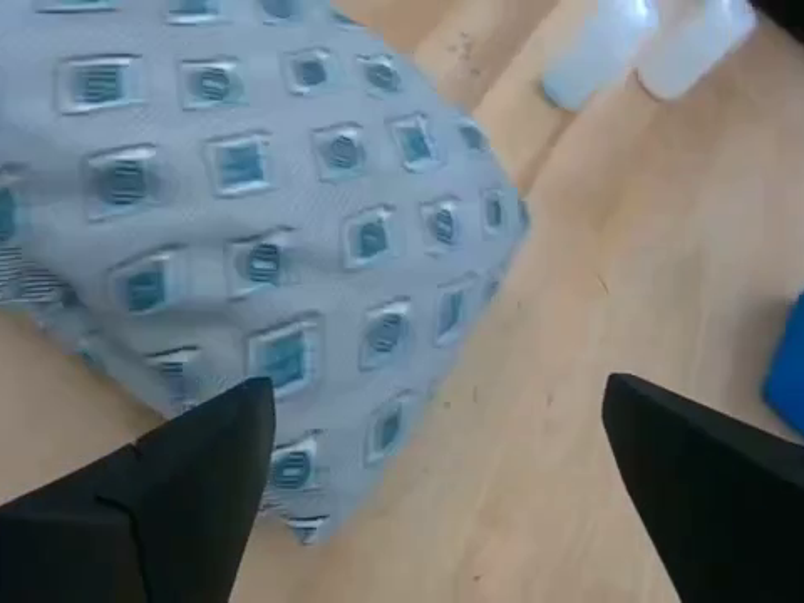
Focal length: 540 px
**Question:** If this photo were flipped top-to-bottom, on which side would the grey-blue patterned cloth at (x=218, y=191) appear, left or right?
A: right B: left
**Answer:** B

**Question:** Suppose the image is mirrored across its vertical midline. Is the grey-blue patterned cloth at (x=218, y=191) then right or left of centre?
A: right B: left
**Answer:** A

